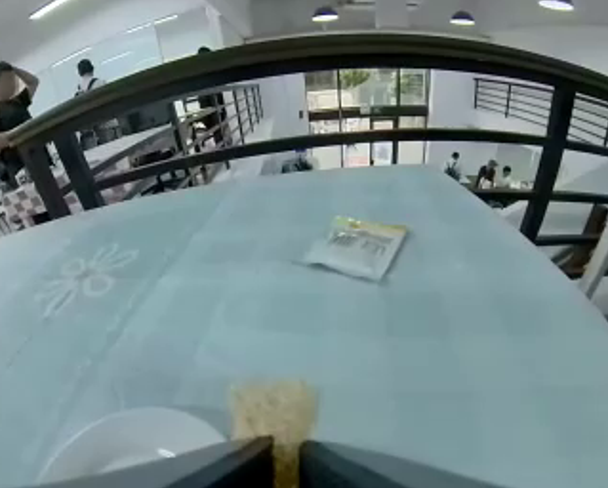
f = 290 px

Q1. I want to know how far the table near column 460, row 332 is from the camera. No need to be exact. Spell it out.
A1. Eight inches

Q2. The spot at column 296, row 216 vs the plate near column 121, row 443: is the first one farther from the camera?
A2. Yes

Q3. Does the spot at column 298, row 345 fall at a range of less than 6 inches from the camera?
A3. No

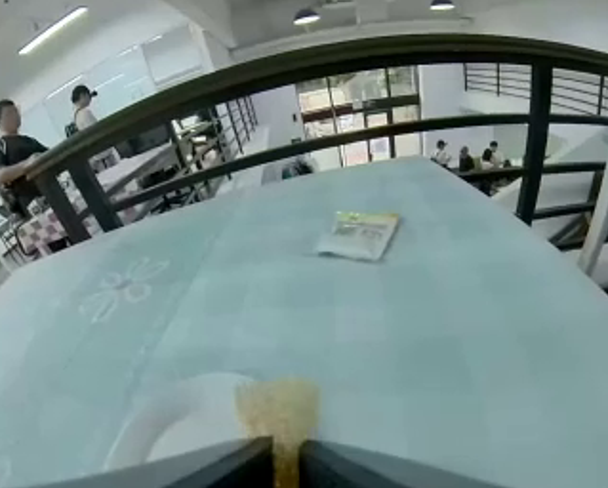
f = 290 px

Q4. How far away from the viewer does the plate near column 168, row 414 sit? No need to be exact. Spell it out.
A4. Seven inches

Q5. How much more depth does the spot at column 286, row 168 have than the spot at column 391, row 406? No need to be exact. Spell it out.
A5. Two hundred eighty-five inches

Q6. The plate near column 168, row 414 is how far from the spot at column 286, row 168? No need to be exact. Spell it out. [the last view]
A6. Two hundred ninety-six inches

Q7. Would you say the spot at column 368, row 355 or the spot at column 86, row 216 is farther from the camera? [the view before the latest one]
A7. The spot at column 86, row 216

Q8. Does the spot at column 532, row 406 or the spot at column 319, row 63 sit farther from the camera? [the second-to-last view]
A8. The spot at column 319, row 63

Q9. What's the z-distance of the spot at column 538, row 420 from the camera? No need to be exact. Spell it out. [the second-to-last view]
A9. Five inches

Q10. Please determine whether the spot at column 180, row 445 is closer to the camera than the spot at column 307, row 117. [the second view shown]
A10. Yes

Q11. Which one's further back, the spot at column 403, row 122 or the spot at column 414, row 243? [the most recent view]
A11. The spot at column 403, row 122

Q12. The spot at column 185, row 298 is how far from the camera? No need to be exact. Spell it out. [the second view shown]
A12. Thirteen inches

